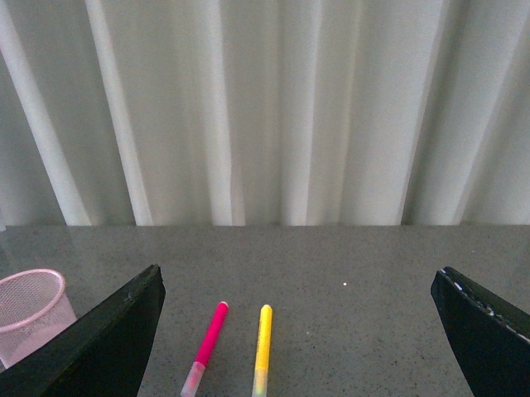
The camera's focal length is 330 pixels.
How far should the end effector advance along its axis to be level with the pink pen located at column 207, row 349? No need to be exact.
7 inches

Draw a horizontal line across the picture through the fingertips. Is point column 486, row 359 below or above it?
Below

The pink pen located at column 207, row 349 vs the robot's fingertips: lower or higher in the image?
Lower

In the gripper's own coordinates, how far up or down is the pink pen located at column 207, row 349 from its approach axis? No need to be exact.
11 inches down

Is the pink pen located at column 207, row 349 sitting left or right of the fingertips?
Left

